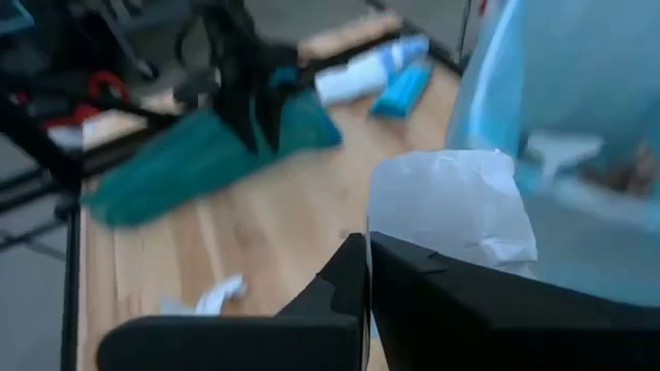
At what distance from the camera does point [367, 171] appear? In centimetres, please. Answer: approx. 54.1 centimetres
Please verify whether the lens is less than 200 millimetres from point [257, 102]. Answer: no
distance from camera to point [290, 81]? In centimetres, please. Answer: approx. 47.8 centimetres
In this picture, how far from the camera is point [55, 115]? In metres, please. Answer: approx. 1.648 metres
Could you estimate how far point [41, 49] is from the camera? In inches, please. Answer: approx. 77.3 inches
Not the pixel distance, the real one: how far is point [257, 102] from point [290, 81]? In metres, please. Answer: approx. 0.056 metres
